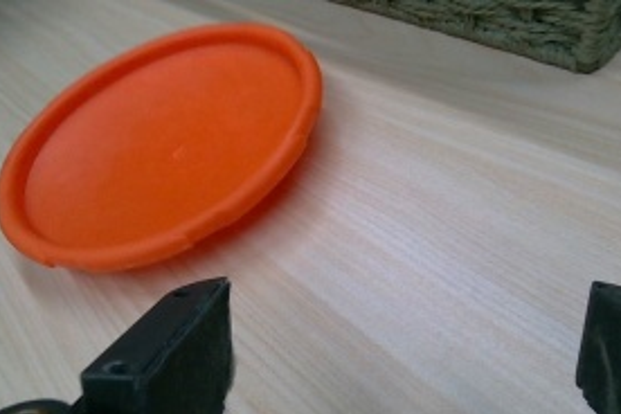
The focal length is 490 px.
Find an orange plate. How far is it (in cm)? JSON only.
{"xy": [160, 147], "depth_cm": 23.1}
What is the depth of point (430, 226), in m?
0.176
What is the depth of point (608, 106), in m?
0.188
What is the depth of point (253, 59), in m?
0.240
